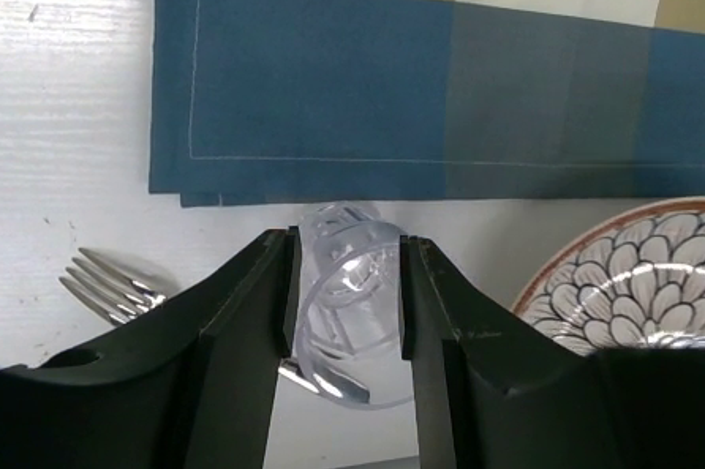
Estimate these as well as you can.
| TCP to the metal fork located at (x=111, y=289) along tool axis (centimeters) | 7.5 |
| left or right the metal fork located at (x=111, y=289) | left |
